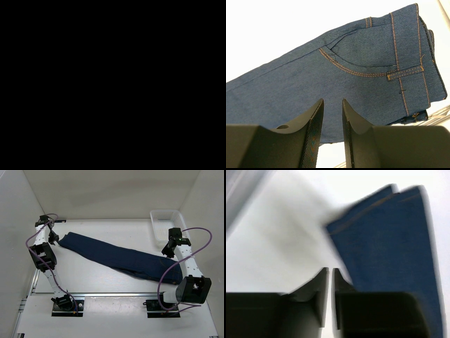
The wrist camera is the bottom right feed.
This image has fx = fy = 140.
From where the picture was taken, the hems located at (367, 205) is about 21.9 cm away.
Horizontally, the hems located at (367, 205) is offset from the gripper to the right.
